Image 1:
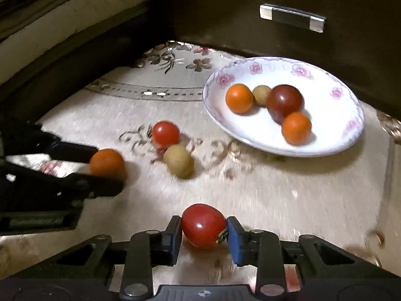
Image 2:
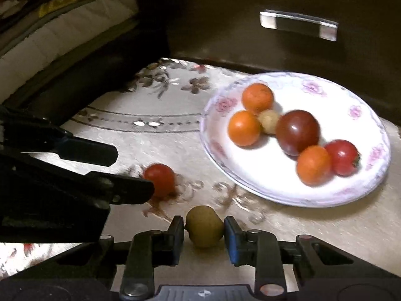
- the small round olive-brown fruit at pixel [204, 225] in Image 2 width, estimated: 2.1 cm
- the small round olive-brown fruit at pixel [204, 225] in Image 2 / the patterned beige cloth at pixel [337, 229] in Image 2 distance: 10.8 cm
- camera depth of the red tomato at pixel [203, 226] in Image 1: 12.9 cm
